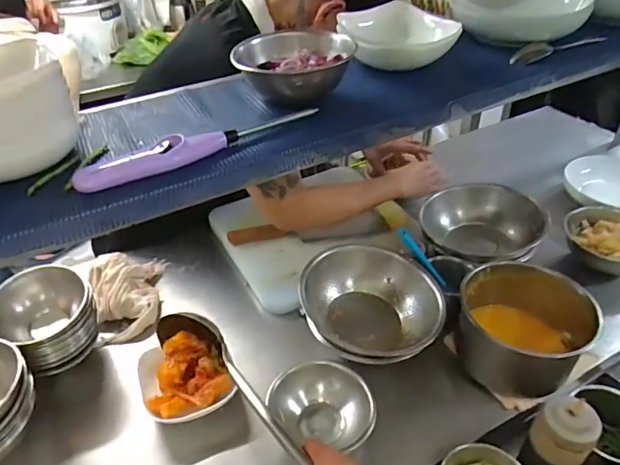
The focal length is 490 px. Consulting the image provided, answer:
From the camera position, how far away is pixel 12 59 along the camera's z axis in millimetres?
518

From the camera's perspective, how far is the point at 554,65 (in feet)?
2.296

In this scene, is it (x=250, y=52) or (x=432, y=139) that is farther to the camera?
(x=432, y=139)

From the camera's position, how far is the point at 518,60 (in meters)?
0.718

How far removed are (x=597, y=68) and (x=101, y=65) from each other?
5.883 feet

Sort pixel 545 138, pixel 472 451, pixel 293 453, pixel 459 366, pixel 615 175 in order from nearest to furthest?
pixel 293 453
pixel 472 451
pixel 459 366
pixel 615 175
pixel 545 138

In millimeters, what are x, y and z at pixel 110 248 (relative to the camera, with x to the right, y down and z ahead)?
(-429, 34, 1022)

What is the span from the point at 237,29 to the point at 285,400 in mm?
599

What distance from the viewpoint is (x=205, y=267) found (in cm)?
100.4

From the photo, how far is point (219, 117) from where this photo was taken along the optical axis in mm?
612

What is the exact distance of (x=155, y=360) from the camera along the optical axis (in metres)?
0.755

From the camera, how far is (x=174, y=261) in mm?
1007

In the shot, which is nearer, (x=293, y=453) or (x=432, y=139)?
(x=293, y=453)

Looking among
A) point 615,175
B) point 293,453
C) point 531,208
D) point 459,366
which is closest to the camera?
point 293,453

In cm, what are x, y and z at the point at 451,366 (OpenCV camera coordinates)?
(23.0, 21.8, 81.0)

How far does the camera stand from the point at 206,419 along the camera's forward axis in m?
0.727

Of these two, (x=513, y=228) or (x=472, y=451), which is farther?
(x=513, y=228)

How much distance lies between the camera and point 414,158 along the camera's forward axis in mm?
1145

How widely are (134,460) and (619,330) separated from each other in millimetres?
880

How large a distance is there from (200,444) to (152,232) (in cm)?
48.2

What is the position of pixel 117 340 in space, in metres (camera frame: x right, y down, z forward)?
(-0.339, 0.190, 0.840)

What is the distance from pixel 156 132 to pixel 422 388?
57.7 cm

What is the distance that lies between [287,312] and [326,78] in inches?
17.97
